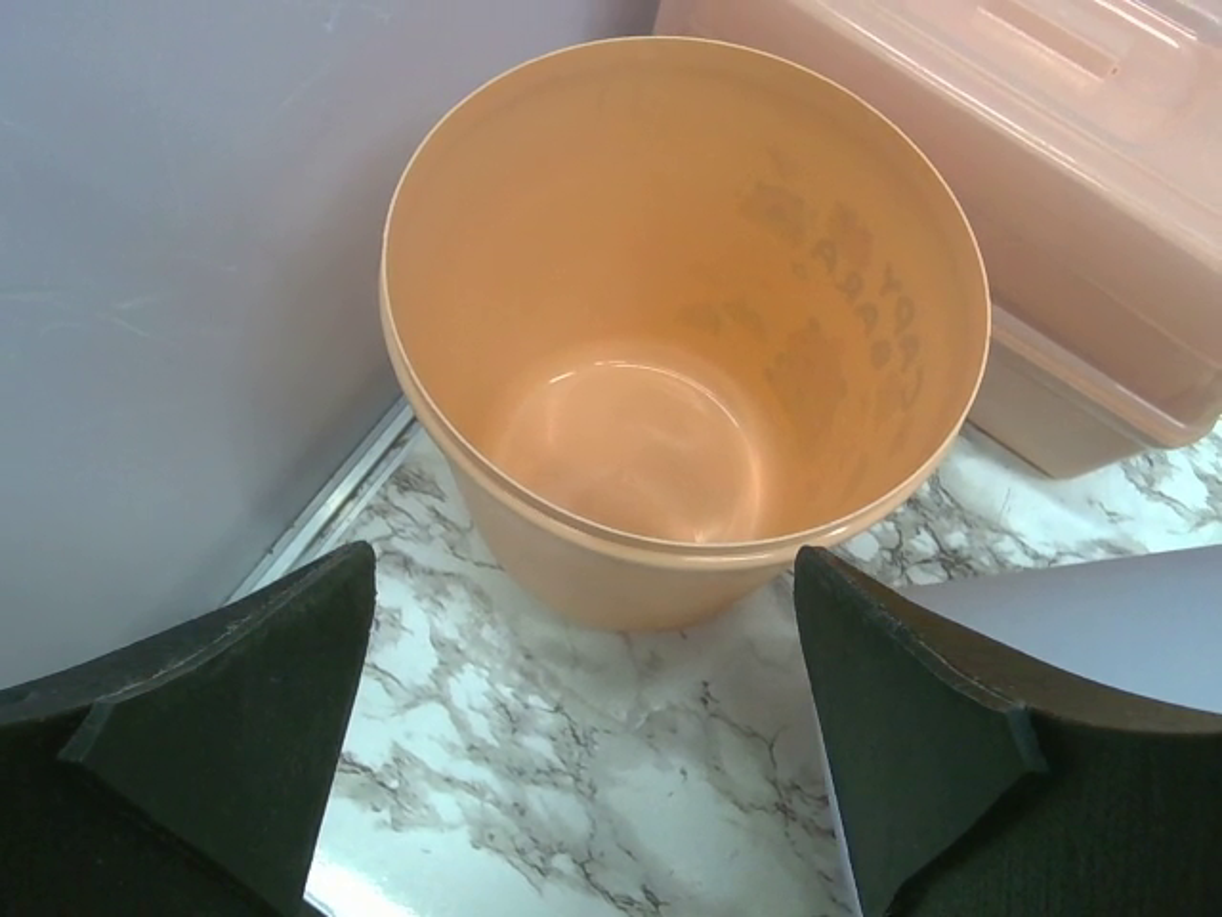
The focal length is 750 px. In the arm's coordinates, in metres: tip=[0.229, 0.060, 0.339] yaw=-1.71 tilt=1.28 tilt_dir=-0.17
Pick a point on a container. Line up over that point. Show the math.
Container: at (684, 295)
Spot straight below the gripper: (557, 714)
Gap right in the image ≈ 0.072 m
Gap up in the image ≈ 0.244 m
Image right, in the arm's axes = (cos(yaw), sin(yaw)) = (cos(-1.71), sin(-1.71)) = (-0.139, -0.990)
Image up, in the arm's axes = (-sin(yaw), cos(yaw)) = (0.990, -0.139)
Move = gap right × image right + gap up × image up = 0.072 × (-0.139, -0.990) + 0.244 × (0.990, -0.139) = (0.232, -0.105) m
Goal = tip + move = (0.229, 0.060) + (0.232, -0.105) = (0.461, -0.045) m
Length of the move = √(0.232² + (-0.105)²) = 0.255 m
Already lined up (within 0.02 m)? 0.255 ≥ 0.02, so no
